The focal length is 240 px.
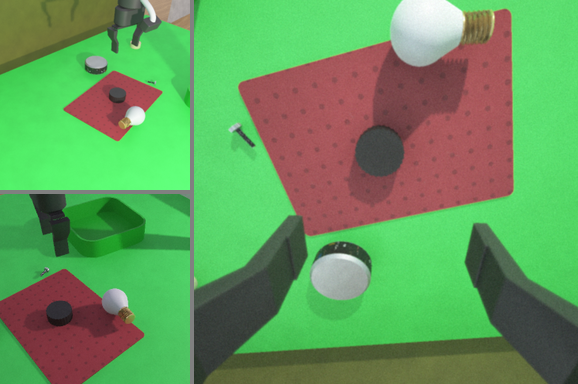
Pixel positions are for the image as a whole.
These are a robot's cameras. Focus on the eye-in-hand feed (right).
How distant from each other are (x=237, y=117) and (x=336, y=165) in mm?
120

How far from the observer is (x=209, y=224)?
1.073 ft

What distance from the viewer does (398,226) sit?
0.330 metres

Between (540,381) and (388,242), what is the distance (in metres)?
0.460

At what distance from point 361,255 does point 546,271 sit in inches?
11.31

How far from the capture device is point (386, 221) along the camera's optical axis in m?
0.326

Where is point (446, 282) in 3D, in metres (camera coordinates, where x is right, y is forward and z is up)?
(0.096, 0.376, -0.144)

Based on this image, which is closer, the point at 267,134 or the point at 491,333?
the point at 267,134

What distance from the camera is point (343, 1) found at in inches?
8.61

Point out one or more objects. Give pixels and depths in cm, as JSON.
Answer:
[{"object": "cap", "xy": [379, 150], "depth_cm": 25.6}, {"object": "bulb", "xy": [435, 28], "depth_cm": 18.1}, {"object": "bolt", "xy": [242, 133], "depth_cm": 26.4}, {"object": "can", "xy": [341, 271], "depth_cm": 31.9}]

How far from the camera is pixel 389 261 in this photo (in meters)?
0.357

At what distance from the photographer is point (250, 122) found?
0.876ft

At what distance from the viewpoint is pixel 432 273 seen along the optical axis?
0.368 metres

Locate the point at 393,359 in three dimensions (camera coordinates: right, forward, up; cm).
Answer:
(1.7, 55.0, -38.4)

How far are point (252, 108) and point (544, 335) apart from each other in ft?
0.986

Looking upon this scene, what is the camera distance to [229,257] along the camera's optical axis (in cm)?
35.3

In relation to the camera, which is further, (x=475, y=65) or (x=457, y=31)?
(x=475, y=65)

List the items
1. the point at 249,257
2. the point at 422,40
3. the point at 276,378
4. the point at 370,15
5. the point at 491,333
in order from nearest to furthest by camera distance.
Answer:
1. the point at 422,40
2. the point at 370,15
3. the point at 249,257
4. the point at 491,333
5. the point at 276,378
